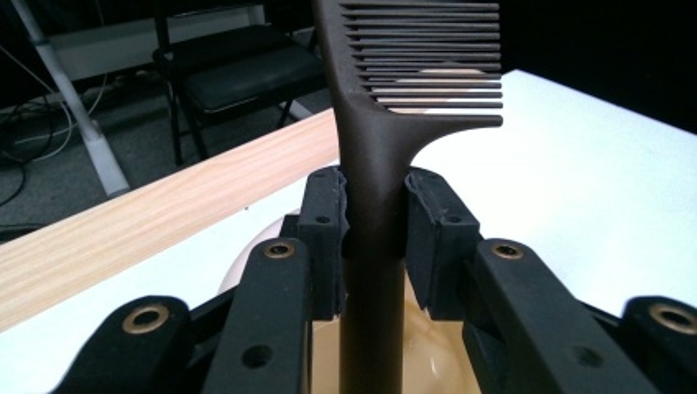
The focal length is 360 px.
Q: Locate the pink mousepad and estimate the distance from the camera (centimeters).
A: I don't see any pink mousepad in this image.
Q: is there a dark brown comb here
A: yes
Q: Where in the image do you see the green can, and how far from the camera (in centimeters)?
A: I don't see any green can in this image.
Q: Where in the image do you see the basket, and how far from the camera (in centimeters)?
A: No basket in view, so I can't say.
